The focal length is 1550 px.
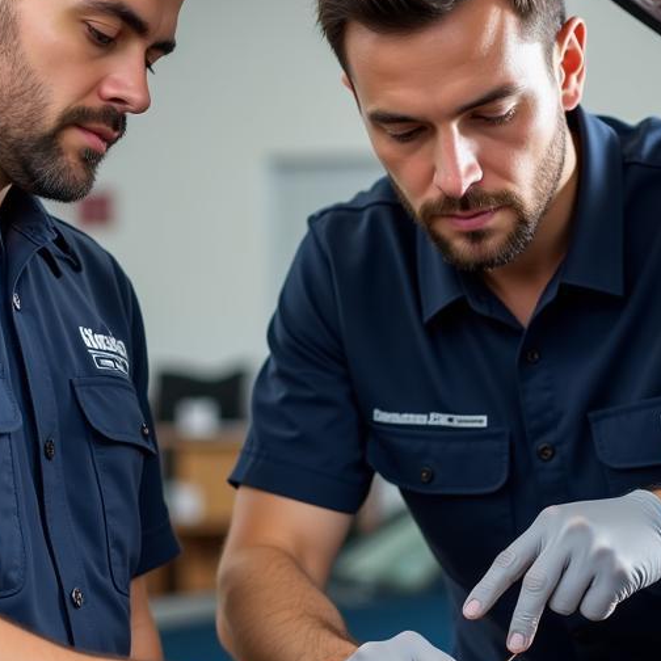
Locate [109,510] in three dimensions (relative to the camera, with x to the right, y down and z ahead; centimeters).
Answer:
(-22, 18, 151)

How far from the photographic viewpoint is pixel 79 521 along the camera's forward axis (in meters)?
1.46

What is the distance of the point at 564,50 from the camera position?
5.51ft

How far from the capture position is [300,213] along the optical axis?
808cm

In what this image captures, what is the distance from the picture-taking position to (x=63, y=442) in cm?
147

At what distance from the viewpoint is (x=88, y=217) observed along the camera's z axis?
8177mm

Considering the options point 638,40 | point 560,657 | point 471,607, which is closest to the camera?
point 471,607

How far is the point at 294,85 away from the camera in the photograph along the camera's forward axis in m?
7.99

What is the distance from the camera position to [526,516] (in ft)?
5.52

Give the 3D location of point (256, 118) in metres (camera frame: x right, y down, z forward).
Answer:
(-0.38, -1.07, 8.01)

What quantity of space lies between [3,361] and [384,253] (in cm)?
53

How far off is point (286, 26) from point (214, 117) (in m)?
0.58

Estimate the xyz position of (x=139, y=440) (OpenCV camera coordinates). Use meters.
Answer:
(-0.20, 0.11, 1.59)

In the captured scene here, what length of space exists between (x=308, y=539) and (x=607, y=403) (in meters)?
0.38

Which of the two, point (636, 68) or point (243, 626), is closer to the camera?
point (243, 626)

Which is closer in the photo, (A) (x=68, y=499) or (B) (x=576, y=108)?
(A) (x=68, y=499)

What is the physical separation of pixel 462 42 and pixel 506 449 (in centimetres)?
45

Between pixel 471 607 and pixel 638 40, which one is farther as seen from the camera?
pixel 638 40

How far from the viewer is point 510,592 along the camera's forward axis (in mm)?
1632

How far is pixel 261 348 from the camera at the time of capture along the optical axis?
26.5ft

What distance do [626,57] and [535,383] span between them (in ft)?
20.3

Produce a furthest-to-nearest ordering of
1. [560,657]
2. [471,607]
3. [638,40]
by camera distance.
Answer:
[638,40]
[560,657]
[471,607]

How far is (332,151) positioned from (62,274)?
254 inches
